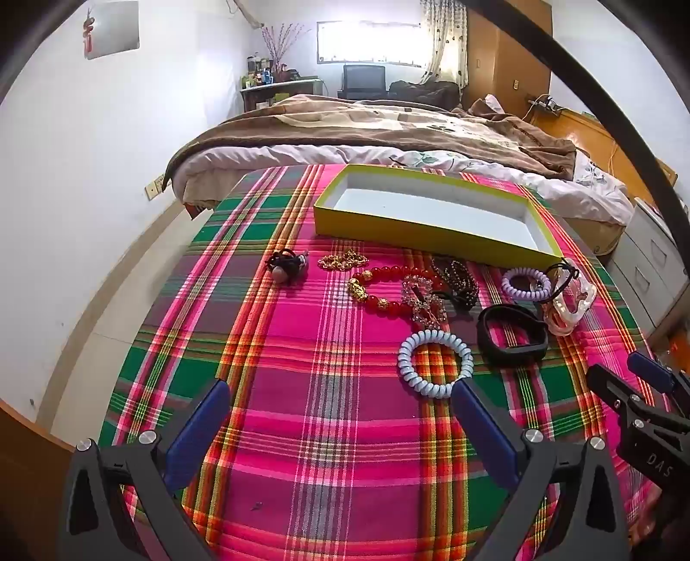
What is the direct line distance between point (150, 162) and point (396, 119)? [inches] About 54.2 in.
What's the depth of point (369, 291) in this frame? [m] Roughly 0.225 m.
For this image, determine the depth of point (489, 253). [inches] 9.3 in.
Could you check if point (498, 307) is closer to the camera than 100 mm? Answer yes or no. no
